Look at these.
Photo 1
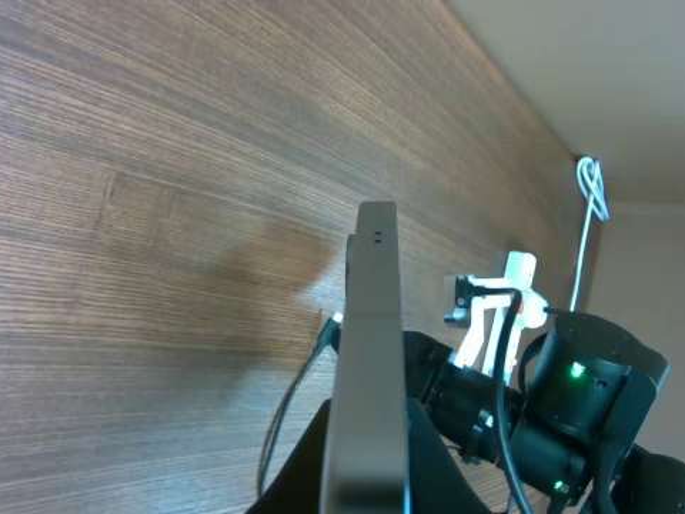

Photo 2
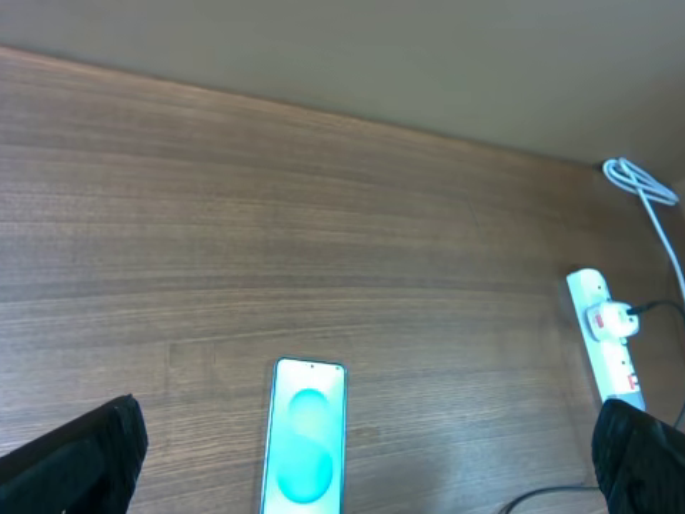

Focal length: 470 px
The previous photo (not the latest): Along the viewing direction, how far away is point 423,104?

The distance between the lens and point 423,104 is 48.1 cm.

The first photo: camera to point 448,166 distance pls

The camera sees point 448,166 at a depth of 52.6 cm.

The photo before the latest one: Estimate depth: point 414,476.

Looking through the camera, point 414,476 is about 6.4 cm away.

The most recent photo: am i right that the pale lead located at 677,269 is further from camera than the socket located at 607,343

Yes.

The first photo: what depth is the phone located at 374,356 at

The depth of the phone located at 374,356 is 8.0 cm.

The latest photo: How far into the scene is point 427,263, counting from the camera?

In camera coordinates, point 427,263 has a depth of 55.2 cm.

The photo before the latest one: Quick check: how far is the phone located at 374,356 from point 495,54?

Between the phone located at 374,356 and point 495,54, the distance is 58.1 cm.

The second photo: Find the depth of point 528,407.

The photo places point 528,407 at a depth of 52.9 cm.

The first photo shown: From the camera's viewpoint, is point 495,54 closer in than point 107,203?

No.

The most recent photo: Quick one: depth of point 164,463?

By my estimate, point 164,463 is 36.7 cm from the camera.

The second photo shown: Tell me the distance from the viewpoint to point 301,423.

Point 301,423 is at a depth of 41.2 cm.

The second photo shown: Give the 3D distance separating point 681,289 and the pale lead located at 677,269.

The real-world distance between point 681,289 and the pale lead located at 677,269 is approximately 3.8 cm.

